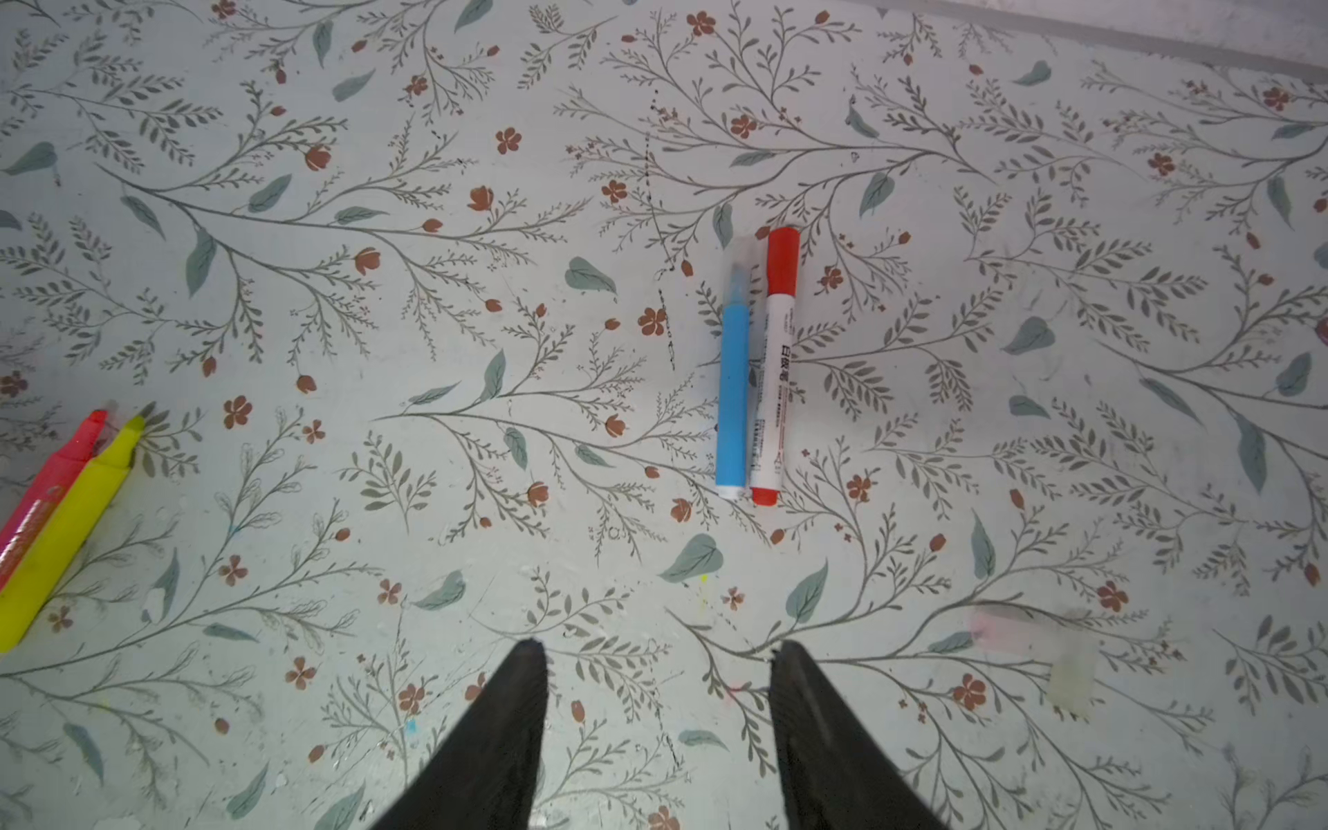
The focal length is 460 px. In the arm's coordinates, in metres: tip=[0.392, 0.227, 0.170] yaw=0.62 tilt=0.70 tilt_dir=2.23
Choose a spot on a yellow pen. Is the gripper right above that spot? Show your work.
Yellow pen: at (113, 471)
Spot straight below the gripper: (665, 579)
Gap right in the image ≈ -0.288 m
Gap up in the image ≈ 0.053 m
Image right, in the arm's axes = (cos(yaw), sin(yaw)) = (cos(0.62), sin(0.62)) = (0.814, 0.581)
Image up, in the arm's axes = (-sin(yaw), cos(yaw)) = (-0.581, 0.814)
Move = gap right · image right + gap up · image up = -0.288 · (0.814, 0.581) + 0.053 · (-0.581, 0.814) = (-0.265, -0.124) m
Goal = tip + move = (0.392, 0.227) + (-0.265, -0.124) = (0.127, 0.103) m
Length of the move = √((-0.265)² + (-0.124)²) = 0.293 m
Lined up (within 0.02 m)? 0.293 ≥ 0.02, so no
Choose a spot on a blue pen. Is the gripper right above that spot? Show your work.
Blue pen: at (730, 456)
Spot straight below the gripper: (665, 579)
Gap right in the image ≈ 0.035 m
Gap up in the image ≈ 0.057 m
Image right, in the arm's axes = (cos(yaw), sin(yaw)) = (cos(0.62), sin(0.62)) = (0.814, 0.581)
Image up, in the arm's axes = (-sin(yaw), cos(yaw)) = (-0.581, 0.814)
Move = gap right · image right + gap up · image up = 0.035 · (0.814, 0.581) + 0.057 · (-0.581, 0.814) = (-0.005, 0.067) m
Goal = tip + move = (0.392, 0.227) + (-0.005, 0.067) = (0.387, 0.294) m
Length of the move = √((-0.005)² + 0.067²) = 0.067 m
Lined up (within 0.02 m)? 0.067 ≥ 0.02, so no
